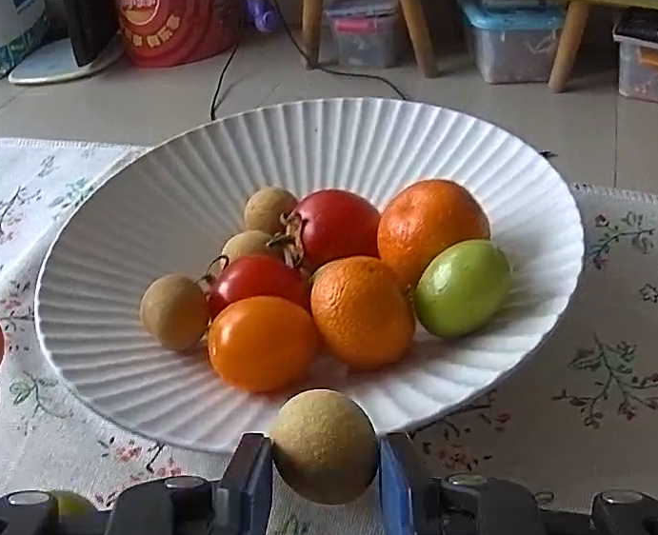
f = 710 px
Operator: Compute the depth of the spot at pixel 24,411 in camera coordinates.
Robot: 26.0 cm.
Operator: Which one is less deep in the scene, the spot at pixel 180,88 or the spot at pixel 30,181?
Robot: The spot at pixel 30,181.
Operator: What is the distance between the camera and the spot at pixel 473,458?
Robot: 22.9 cm.
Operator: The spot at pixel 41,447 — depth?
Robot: 24.6 cm.
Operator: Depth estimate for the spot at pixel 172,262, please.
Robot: 29.5 cm.
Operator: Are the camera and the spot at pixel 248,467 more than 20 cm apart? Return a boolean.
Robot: False
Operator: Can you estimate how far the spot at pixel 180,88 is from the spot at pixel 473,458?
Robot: 114.5 cm.
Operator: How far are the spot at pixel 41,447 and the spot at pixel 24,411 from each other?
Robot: 2.1 cm.
